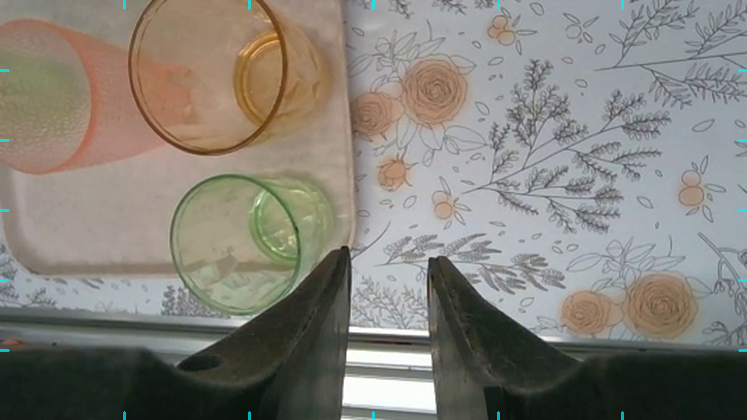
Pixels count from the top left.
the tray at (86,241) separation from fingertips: 12.9 inches
